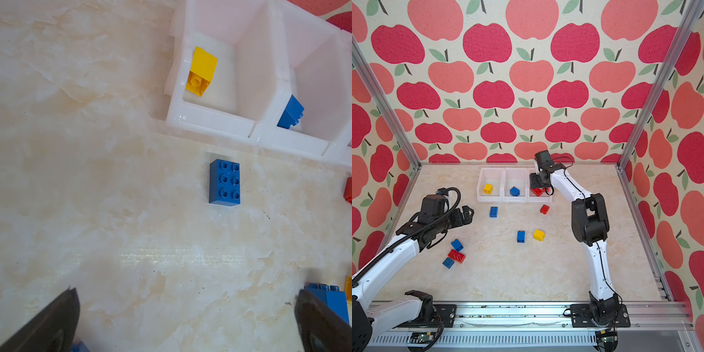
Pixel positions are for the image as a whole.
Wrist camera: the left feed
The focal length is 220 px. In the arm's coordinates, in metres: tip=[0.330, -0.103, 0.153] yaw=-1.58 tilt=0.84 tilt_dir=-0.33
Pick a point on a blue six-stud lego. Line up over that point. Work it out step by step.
Blue six-stud lego: pixel (225, 182)
Spot straight below the gripper: (135, 273)
Offset right in the picture ≈ 0.093 m
Offset up in the picture ≈ 0.090 m
Picture right, in the arm's axes = (cos(yaw), sin(yaw)) = (cos(-1.58), sin(-1.58)) = (-0.009, -1.000)
Picture up, in the arm's axes = (-sin(yaw), cos(yaw)) = (1.000, -0.009)
Move = offset right * picture right + offset up * picture up = 0.093 * (-0.009, -1.000) + 0.090 * (1.000, -0.009) = (0.089, -0.094) m
New position = tip + move = (0.330, -0.103) + (0.089, -0.094) = (0.419, -0.197) m
Distance to move = sqrt(0.089^2 + (-0.094)^2) = 0.129 m
Already lined up (within 0.02 m)? 0.129 >= 0.02, so no
